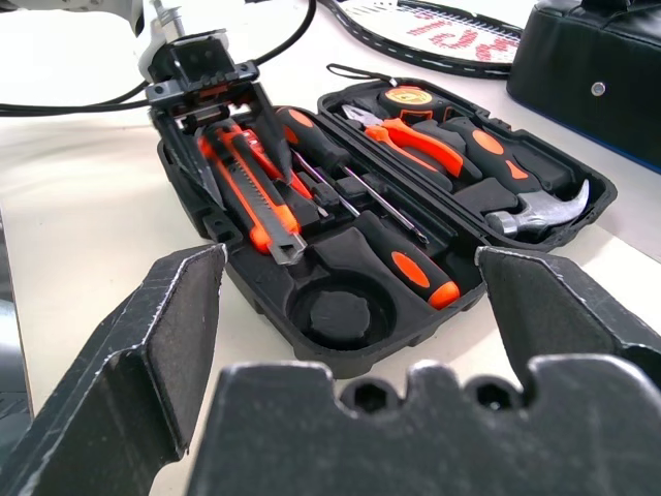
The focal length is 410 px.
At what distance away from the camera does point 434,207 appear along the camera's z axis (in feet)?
0.91

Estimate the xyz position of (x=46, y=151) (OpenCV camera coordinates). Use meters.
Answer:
(-0.232, -0.078, 0.338)

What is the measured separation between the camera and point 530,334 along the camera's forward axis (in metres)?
0.08

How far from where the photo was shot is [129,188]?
1.019 ft

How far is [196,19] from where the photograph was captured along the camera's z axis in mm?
250

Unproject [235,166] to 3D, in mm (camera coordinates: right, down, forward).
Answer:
(-61, -54, 281)

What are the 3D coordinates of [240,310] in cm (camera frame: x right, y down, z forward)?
(-5.0, 3.8, 24.0)

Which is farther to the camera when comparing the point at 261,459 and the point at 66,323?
the point at 66,323

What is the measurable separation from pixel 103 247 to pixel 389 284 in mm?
185

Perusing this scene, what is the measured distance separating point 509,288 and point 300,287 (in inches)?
5.93

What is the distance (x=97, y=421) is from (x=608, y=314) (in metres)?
0.08

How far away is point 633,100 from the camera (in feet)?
1.26

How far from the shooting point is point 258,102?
0.937 ft

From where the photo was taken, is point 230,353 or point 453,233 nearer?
point 230,353

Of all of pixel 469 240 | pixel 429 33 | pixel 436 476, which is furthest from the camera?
pixel 429 33

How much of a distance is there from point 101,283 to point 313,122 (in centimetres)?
20.3

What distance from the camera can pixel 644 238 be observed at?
316 millimetres

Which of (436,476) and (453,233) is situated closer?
(436,476)

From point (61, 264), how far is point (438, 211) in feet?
0.80

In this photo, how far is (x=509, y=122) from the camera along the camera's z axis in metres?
0.45

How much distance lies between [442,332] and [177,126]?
8.18 inches

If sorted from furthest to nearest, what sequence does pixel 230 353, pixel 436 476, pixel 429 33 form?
1. pixel 429 33
2. pixel 230 353
3. pixel 436 476

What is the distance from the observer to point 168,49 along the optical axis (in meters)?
0.25
